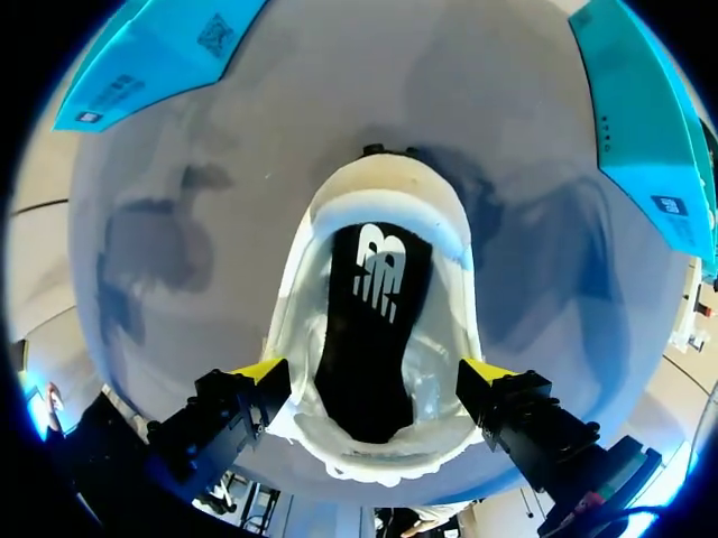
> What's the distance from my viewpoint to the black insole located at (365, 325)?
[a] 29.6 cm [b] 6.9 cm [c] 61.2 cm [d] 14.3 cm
[d] 14.3 cm
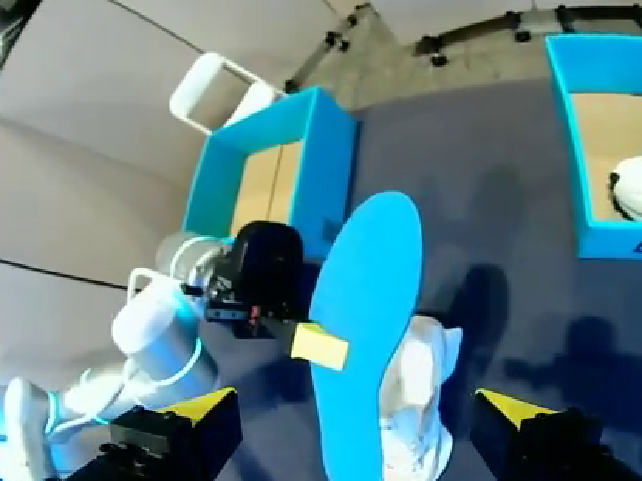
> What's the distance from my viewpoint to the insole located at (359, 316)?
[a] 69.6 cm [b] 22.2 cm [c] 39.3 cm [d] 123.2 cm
[b] 22.2 cm
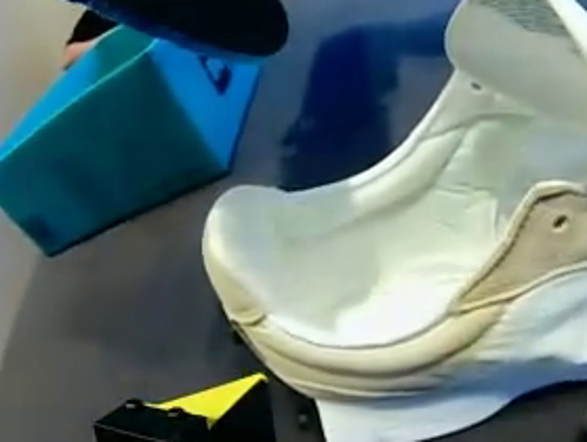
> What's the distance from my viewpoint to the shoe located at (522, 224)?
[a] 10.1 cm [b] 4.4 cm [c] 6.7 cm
[a] 10.1 cm
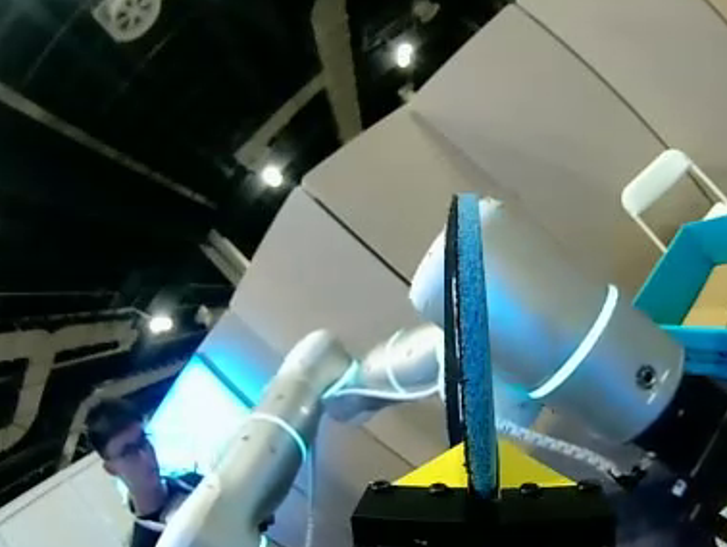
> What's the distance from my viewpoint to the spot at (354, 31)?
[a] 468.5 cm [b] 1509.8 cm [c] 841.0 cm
[a] 468.5 cm
